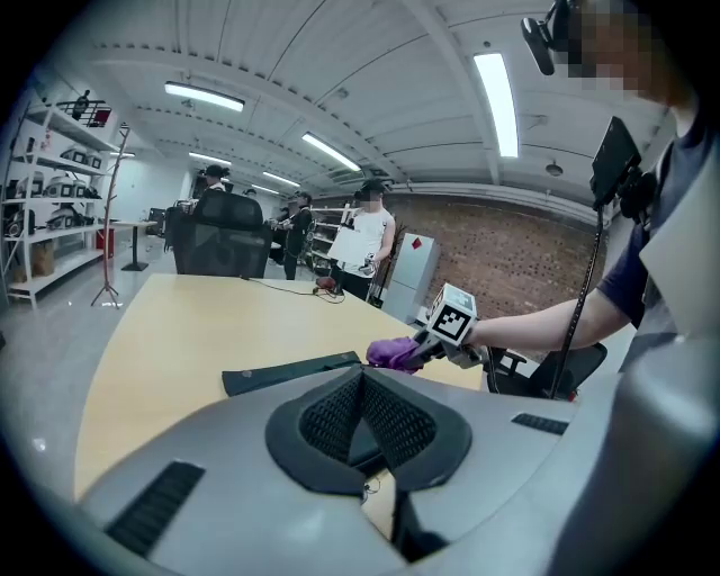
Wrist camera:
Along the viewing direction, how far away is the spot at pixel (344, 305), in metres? 0.826 m
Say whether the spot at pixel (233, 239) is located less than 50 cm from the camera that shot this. nope
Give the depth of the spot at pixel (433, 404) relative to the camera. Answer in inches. 2.5 in
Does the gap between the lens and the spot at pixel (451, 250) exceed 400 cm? nope
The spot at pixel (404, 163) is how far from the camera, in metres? 2.842 m
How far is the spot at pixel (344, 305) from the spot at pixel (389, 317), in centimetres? 23.4 cm
